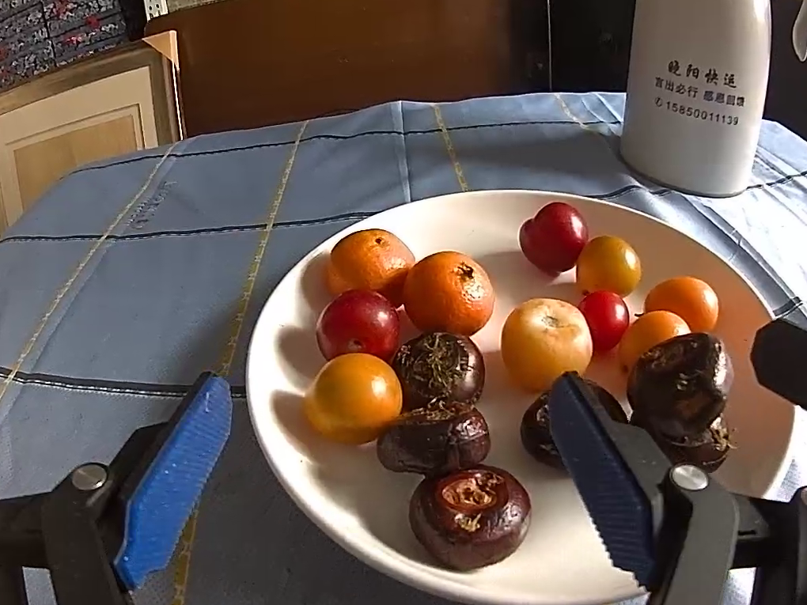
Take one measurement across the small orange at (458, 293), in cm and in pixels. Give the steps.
Real span ≈ 4.2 cm
Opposite edges: (404, 293), (493, 293)
Span in pixels = 493 − 404 = 89 px
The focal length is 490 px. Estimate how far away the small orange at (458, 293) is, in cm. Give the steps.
Distance = focal length × real span ÷ span in pixels = 490 × 4.2 ÷ 89 = 23.1 cm
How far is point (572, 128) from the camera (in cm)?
49.1
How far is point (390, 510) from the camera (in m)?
0.16
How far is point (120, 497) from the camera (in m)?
0.07
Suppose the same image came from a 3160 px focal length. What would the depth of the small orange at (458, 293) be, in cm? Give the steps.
Distance = focal length × real span ÷ span in pixels = 3160 × 4.2 ÷ 89 = 149.1 cm
